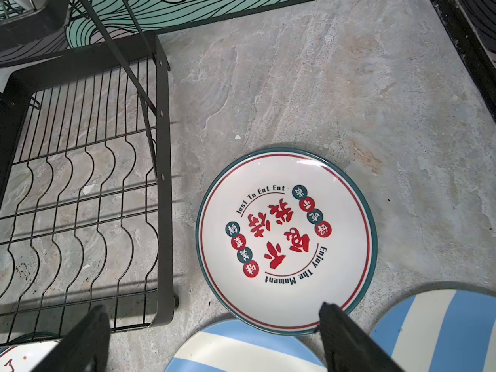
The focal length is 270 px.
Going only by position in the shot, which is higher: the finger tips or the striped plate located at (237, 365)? The finger tips.
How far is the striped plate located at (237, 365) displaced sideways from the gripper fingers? Right 2.9 cm.
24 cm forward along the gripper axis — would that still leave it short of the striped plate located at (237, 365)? No.
